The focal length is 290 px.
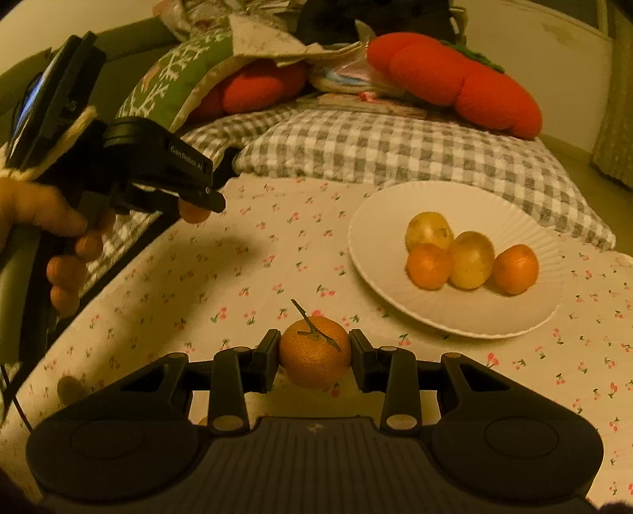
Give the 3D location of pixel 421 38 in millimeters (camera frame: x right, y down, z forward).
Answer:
(208, -444, 409)

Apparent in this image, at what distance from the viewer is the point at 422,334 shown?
0.727 ft

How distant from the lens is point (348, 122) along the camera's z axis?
0.413m

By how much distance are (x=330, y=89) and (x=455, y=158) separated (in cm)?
35.7

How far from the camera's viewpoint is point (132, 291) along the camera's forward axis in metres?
0.287

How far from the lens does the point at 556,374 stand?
17.3 centimetres

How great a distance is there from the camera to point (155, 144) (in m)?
0.133

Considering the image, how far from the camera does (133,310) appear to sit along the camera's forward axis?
26.8cm

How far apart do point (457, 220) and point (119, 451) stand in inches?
13.01

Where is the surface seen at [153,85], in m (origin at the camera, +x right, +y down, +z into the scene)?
(-0.307, -0.350, 0.420)

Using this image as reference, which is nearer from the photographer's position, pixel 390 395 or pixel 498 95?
pixel 390 395

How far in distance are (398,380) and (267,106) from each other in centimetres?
64.3

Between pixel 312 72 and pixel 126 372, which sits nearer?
pixel 126 372

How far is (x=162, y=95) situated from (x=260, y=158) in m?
0.240

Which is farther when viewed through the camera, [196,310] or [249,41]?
[249,41]

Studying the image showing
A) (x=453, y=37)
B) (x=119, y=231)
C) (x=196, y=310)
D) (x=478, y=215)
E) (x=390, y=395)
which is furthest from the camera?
(x=453, y=37)

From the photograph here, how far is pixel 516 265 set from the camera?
190mm

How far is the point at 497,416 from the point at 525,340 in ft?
0.687

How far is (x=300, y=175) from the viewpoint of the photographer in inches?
16.70

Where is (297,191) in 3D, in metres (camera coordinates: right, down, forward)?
(-0.023, -0.107, 0.396)

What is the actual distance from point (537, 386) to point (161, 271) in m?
0.389

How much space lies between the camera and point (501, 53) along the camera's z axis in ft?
4.140

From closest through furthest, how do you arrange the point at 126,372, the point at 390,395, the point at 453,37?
the point at 390,395
the point at 126,372
the point at 453,37
